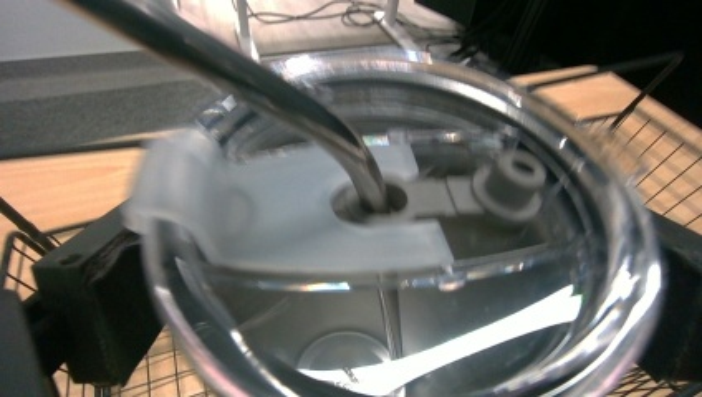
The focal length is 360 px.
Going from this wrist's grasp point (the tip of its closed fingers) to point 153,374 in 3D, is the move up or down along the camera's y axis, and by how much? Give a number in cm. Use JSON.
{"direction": "down", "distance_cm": 8.5}

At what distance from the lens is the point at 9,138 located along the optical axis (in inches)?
43.13

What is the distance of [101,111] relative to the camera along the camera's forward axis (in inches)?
47.55

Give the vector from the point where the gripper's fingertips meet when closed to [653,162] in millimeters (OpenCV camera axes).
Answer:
(270, -41, 216)

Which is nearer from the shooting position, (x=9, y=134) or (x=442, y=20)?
(x=9, y=134)

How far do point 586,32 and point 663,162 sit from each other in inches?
44.27

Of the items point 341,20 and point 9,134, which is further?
point 341,20

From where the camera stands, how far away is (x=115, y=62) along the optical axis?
4.542ft

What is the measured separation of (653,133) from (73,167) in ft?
1.73

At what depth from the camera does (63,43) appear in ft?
4.17

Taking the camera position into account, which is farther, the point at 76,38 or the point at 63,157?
the point at 76,38

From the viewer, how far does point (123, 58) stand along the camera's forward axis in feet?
4.61

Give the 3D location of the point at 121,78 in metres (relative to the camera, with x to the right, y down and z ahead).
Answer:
(-0.855, -0.448, 1.328)

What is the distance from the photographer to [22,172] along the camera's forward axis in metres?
0.27

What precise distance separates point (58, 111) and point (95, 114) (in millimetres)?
116

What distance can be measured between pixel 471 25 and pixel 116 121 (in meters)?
1.45

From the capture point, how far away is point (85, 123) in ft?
3.83

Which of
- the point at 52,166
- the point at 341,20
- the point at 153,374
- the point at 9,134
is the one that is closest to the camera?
the point at 153,374

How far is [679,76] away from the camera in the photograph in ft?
3.13

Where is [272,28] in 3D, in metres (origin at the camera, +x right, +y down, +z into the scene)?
(-0.353, -0.762, 1.603)

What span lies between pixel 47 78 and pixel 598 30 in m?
1.91

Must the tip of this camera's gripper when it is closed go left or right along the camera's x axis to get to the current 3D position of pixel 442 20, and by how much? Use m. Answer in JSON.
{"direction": "right", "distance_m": 0.448}

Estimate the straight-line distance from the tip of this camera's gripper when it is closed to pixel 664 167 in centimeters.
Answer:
35.2

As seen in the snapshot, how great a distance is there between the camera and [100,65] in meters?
1.37

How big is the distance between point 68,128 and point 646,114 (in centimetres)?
145.2

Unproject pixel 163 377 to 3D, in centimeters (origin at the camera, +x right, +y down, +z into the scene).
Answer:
(-9.7, 9.3, 18.4)

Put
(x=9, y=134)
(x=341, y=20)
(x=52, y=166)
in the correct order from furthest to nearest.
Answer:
(x=341, y=20), (x=9, y=134), (x=52, y=166)
